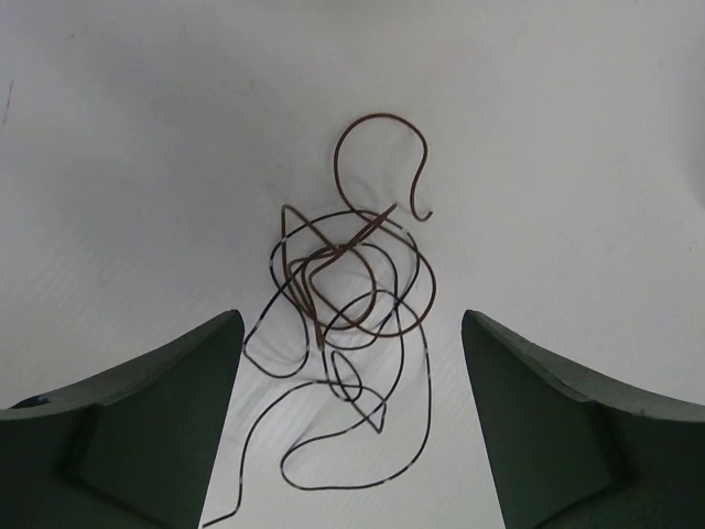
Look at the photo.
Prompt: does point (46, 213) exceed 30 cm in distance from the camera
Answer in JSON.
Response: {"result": false}

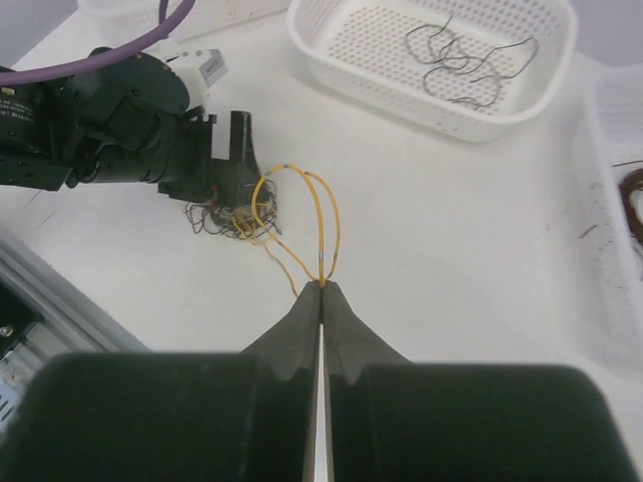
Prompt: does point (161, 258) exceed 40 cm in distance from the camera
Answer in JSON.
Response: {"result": true}

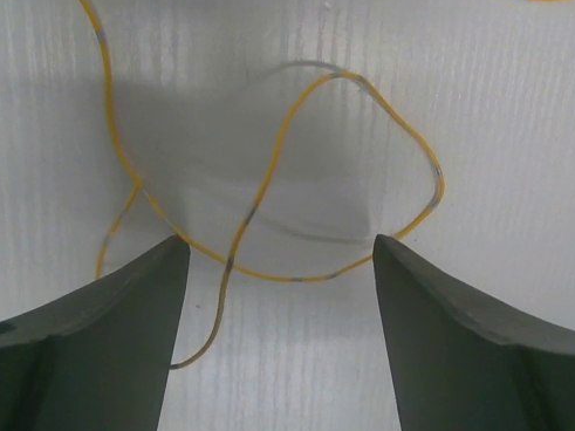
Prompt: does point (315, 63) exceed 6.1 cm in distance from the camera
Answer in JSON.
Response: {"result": true}

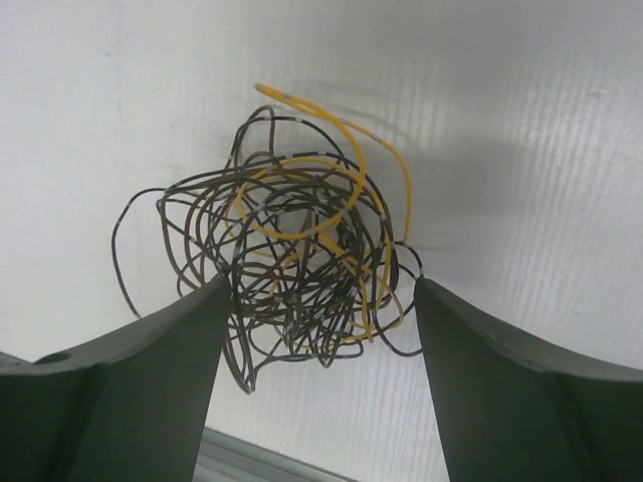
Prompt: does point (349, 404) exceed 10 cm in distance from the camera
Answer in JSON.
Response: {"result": true}

